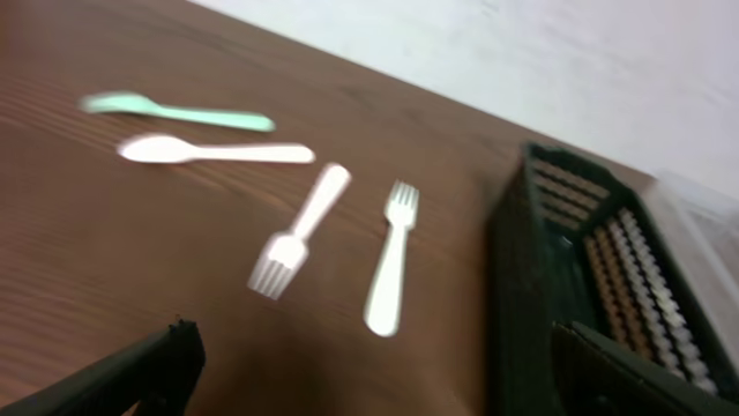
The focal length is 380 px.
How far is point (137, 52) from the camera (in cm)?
40.4
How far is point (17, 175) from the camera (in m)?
0.257
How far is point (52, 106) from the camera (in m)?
0.310
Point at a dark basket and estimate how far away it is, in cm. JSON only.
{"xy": [583, 269], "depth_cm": 37.3}
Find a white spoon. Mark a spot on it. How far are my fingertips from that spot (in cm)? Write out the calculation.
Where the fingertips would meet: pixel (368, 341), depth ~ 9.5 cm
White spoon: pixel (150, 148), depth ~ 31.0 cm
Forward = object depth - fingertip depth = 31.0 - 9.5 = 21.5 cm
Right of the fingertips ~ -18.4 cm
Down from the fingertips ~ -8.3 cm
Distance = sqrt(forward**2 + right**2 + down**2) = sqrt(21.5**2 + (-18.4)**2 + (-8.3)**2) = 29.5 cm
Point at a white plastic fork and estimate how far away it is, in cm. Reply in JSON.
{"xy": [283, 255], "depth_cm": 28.0}
